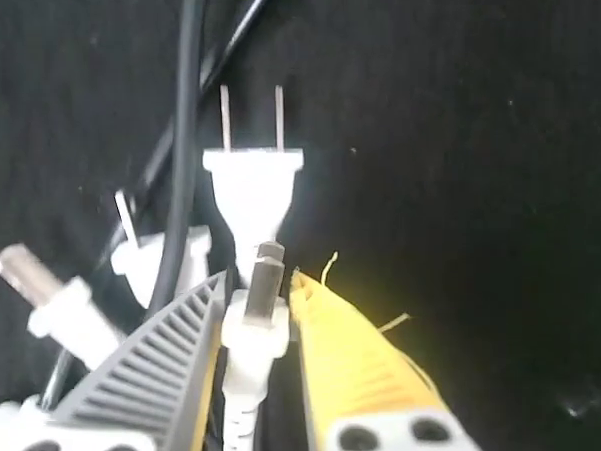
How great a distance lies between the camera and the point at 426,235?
11.9 cm

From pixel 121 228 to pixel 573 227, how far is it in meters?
0.116

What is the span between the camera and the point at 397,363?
94mm

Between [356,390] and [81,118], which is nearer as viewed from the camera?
[356,390]

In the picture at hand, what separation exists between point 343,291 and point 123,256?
0.056m

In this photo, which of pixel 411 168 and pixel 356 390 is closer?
pixel 356 390

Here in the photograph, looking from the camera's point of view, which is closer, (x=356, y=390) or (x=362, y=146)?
(x=356, y=390)

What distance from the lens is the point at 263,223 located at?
4.13 inches

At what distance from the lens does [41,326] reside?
101mm

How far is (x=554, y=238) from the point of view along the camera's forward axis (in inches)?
4.75

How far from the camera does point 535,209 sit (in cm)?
11.9

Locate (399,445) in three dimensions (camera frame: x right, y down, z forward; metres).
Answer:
(0.016, 0.035, 0.073)

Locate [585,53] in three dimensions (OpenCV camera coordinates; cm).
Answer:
(6.8, -4.1, 11.0)

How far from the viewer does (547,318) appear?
0.126m

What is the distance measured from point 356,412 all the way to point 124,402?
0.042 metres

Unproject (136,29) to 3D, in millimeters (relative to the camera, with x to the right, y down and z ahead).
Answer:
(-38, -45, 105)

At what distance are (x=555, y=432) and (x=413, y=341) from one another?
0.053 m

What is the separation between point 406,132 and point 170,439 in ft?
0.276

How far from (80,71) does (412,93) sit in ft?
0.261

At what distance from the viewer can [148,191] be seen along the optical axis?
4.40 inches

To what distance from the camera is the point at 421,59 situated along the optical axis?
10.9 centimetres
